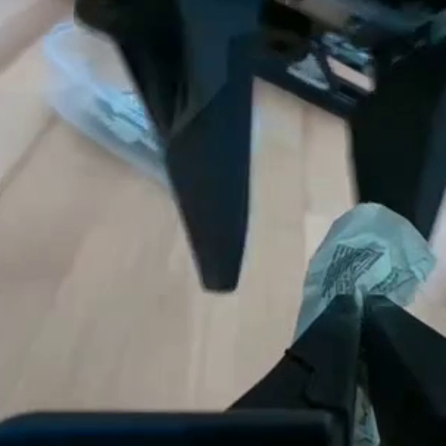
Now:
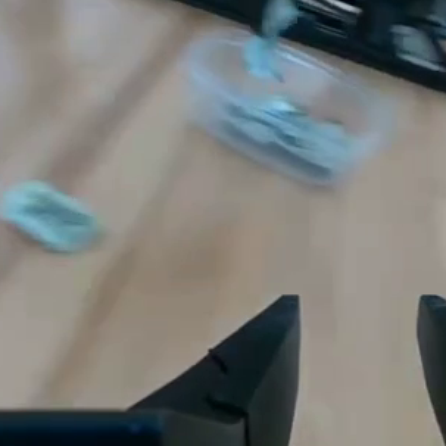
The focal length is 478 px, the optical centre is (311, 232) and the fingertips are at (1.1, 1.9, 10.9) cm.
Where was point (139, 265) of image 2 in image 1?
out of view
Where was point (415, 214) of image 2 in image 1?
[283, 228]
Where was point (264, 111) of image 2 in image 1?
[132, 110]
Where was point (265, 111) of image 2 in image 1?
[134, 110]
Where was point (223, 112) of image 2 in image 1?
[89, 105]
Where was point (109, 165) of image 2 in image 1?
out of view
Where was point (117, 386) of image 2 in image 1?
out of view
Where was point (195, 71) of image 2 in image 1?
[61, 59]
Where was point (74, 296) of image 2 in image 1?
out of view
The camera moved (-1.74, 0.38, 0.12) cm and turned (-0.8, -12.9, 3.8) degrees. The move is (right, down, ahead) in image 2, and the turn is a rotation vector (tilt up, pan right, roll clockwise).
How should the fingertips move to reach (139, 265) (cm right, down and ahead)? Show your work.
Match in image 1: out of view, so can't triangulate
Depth ~ 24.8 cm
Right of the camera = (x - centre x) * depth / focal length = (139 - 311) * 24.8 / 478 = -8.9 cm
Down from the camera = (y - centre y) * depth / focal length = (265 - 232) * 24.8 / 478 = 1.7 cm
From the fingertips = (right, down, depth) - fingertips = (-8.9, 1.7, 24.8) - (1.1, 1.9, 10.9) = (-10.0, -0.2, 13.9) cm
Between the fingers? no
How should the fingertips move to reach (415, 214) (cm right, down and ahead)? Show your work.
Match in image 1: (283, 228)
Lens distortion: small
With the camera's turn undone = (283, 228) rotated by (0.8, 12.9, -3.8) degrees = (391, 219)
Shift in x = 391 - 415 = -24 px
Pixels from centre = 391 - 311 = 80 px
Depth = (focal length * move right - pixels from centre * move ahead) / shift = (478 * (-1.74) - 80 * 0.12) / (-24) = (-831.72 - 9.6) / (-24) = -841.32 / (-24) = 35.1 cm
Right of the camera = (x - centre x) * depth / focal length = (415 - 311) * 35.1 / 478 = 7.6 cm
Down from the camera = (y - centre y) * depth / focal length = (214 - 232) * 35.1 / 478 = -1.3 cm
From the fingertips = (right, down, depth) - fingertips = (7.6, -1.3, 35.1) - (1.1, 1.9, 10.9) = (6.5, -3.2, 24.2) cm
Between the fingers? no
